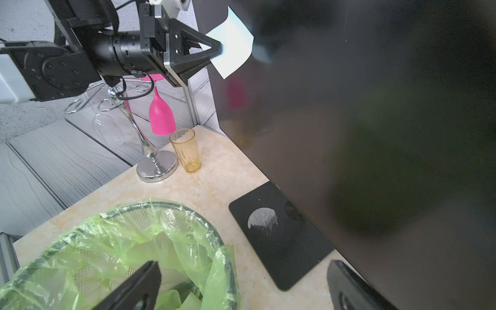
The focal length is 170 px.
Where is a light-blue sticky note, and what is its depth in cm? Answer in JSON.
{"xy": [231, 33], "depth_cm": 25.1}
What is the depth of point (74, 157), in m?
0.553
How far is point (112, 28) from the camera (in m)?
0.263
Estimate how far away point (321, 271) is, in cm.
39.0
